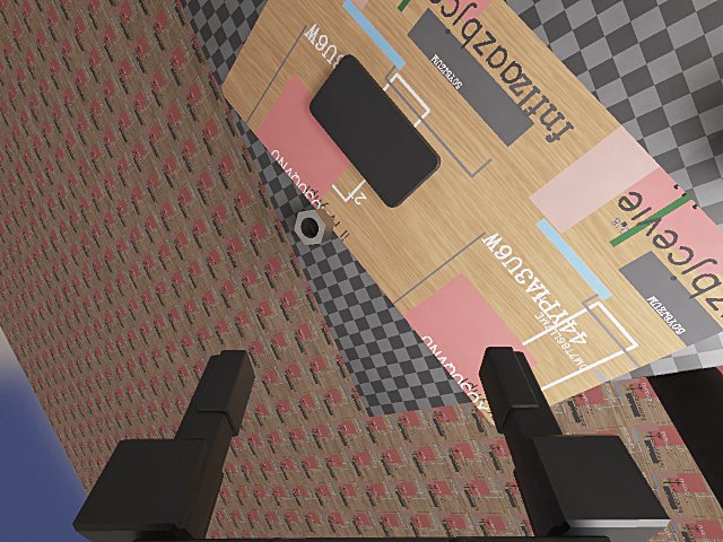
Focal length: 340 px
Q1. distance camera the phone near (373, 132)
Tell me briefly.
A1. About 0.346 m from the camera.

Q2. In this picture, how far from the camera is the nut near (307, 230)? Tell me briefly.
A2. I'd say 0.408 m.

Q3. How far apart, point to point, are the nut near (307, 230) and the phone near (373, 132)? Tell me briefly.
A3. Estimated: 0.134 m.

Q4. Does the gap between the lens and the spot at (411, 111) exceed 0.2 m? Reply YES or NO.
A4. YES

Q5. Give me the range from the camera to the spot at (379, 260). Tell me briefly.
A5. Maybe 0.387 m.

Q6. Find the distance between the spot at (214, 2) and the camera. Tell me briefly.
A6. Maybe 0.399 m.

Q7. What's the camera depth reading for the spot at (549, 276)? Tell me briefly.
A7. Close to 0.317 m.

